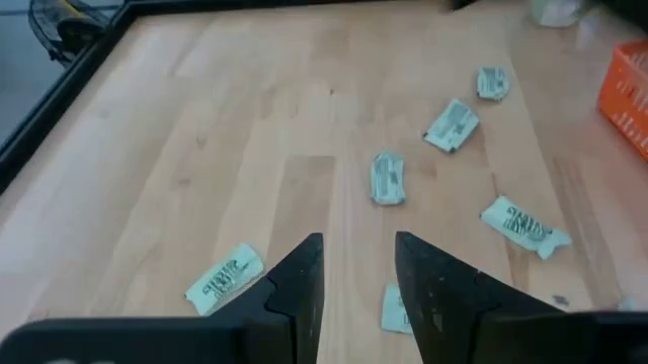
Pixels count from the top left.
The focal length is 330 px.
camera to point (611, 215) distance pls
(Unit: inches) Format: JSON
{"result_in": 10.0}
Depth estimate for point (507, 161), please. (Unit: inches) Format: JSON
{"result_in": 11.6}
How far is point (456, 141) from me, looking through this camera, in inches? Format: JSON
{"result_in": 12.1}
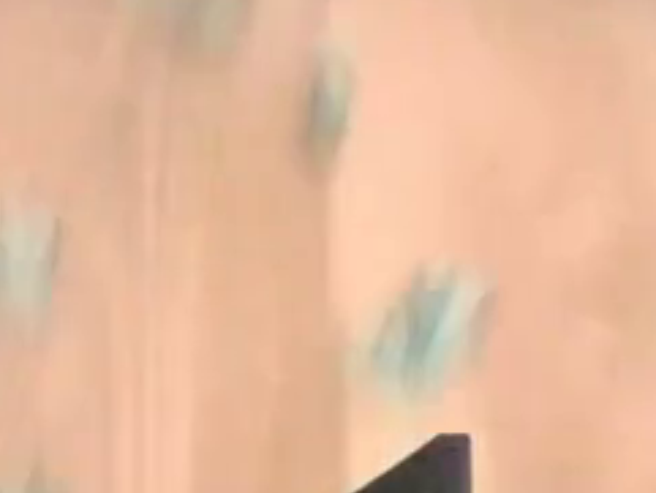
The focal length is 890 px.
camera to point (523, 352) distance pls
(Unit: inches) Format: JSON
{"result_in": 12.3}
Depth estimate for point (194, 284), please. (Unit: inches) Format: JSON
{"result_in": 12.0}
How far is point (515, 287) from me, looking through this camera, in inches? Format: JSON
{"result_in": 13.2}
